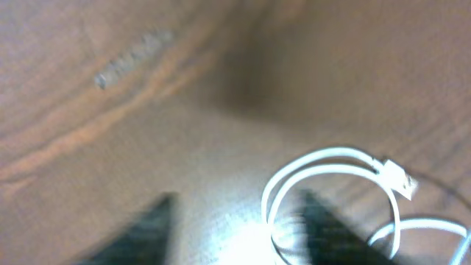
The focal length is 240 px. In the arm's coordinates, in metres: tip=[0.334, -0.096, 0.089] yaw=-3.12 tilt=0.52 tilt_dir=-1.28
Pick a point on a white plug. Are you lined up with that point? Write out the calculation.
White plug: pixel (402, 183)
Spot straight below the gripper: (252, 184)
Error right in the image ≈ 0.108 m
Error up in the image ≈ 0.004 m
Image right, in the arm's axes = (cos(yaw), sin(yaw)) = (cos(-3.12), sin(-3.12)) = (-1.000, -0.022)
Image up, in the arm's axes = (-sin(yaw), cos(yaw)) = (0.022, -1.000)
Move = error right * image right + error up * image up = 0.108 * (-1.000, -0.022) + 0.004 * (0.022, -1.000) = (-0.108, -0.006) m
New position = tip + move = (0.334, -0.096) + (-0.108, -0.006) = (0.226, -0.102) m
Distance to move = sqrt((-0.108)^2 + (-0.006)^2) = 0.108 m
Lined up (within 0.02 m)? 0.108 >= 0.02, so no
